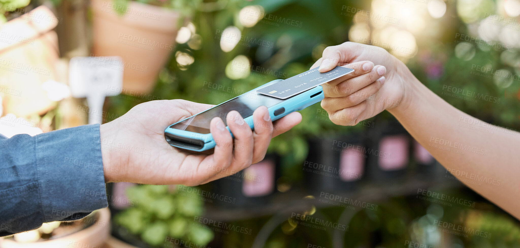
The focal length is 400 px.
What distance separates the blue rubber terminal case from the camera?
37.5 centimeters
